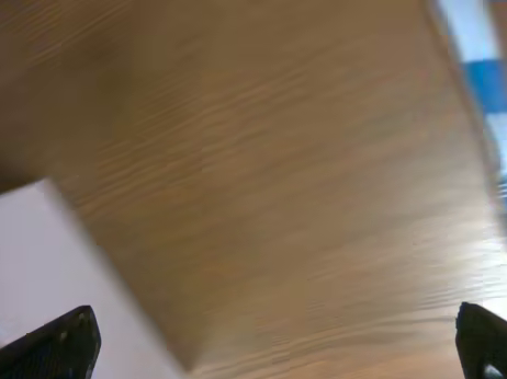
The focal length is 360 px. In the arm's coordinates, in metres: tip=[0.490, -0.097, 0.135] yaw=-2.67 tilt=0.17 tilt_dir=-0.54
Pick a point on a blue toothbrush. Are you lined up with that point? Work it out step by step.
Blue toothbrush: pixel (465, 16)
Where the gripper would land: (289, 187)
Error right in the picture ≈ 0.094 m
Error up in the picture ≈ 0.101 m
Picture right, in the arm's axes = (cos(yaw), sin(yaw)) = (cos(-2.67), sin(-2.67)) = (-0.891, -0.454)
Picture up, in the arm's axes = (-sin(yaw), cos(yaw)) = (0.454, -0.891)
Move = error right * picture right + error up * picture up = 0.094 * (-0.891, -0.454) + 0.101 * (0.454, -0.891) = (-0.038, -0.133) m
Goal = tip + move = (0.490, -0.097) + (-0.038, -0.133) = (0.452, -0.230) m
Length of the move = sqrt((-0.038)^2 + (-0.133)^2) = 0.138 m
Lined up (within 0.02 m)? 0.138 >= 0.02, so no
